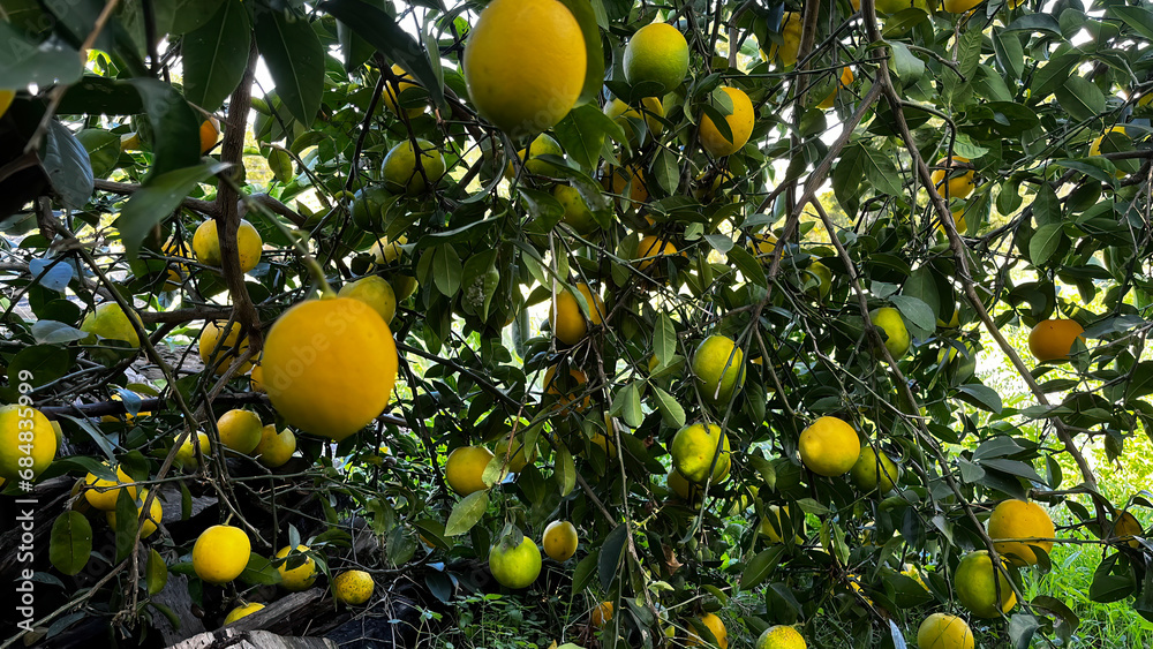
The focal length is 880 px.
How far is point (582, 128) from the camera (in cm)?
65.7
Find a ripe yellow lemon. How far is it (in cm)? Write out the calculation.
Position in the image: (330, 365)
Edges: (322, 435), (337, 297)
Span in the image = sqrt((337 - 322)^2 + (435 - 297)^2) = 139 px
True span: about 7.0 cm
Depth = focal length * true span / span in the image = 880 * 7.0 / 139 = 44.3 cm
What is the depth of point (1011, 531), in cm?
88.2
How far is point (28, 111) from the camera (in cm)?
47.5
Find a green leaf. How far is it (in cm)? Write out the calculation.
Position in the image: (293, 61)
Edges: (276, 12), (311, 123)
Span in the image = sqrt((311 - 276)^2 + (123 - 12)^2) = 116 px
True span: about 7.8 cm
Depth = focal length * true span / span in the image = 880 * 7.8 / 116 = 59.2 cm
